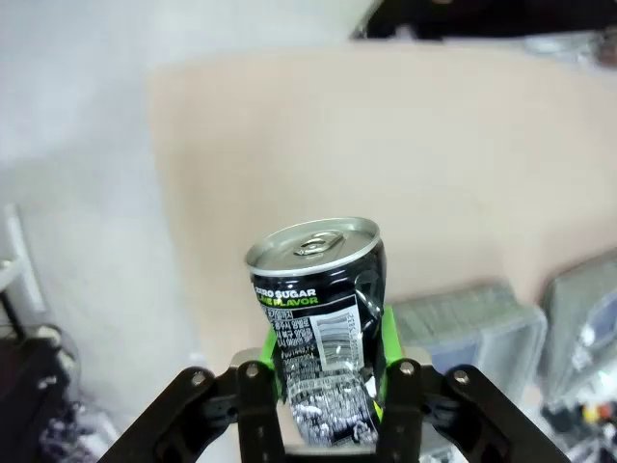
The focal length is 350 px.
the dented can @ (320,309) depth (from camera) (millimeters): 113
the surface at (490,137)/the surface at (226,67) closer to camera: surface at (226,67)
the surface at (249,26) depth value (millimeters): 986
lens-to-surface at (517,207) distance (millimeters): 360
